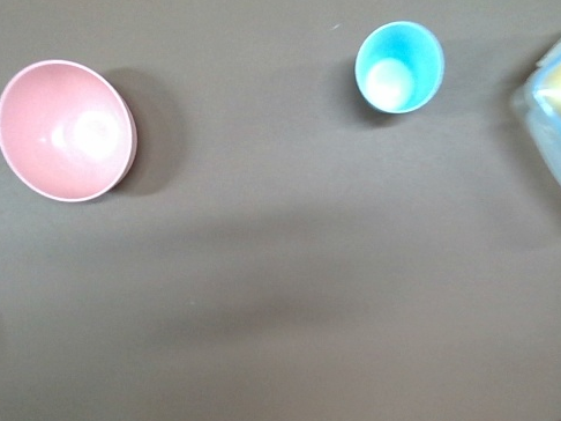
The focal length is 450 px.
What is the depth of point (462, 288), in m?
0.521
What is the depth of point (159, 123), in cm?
49.0
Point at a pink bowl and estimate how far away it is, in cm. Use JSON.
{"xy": [66, 132], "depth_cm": 48.2}
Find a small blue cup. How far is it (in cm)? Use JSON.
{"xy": [399, 63], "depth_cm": 46.4}
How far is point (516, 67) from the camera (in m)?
0.466
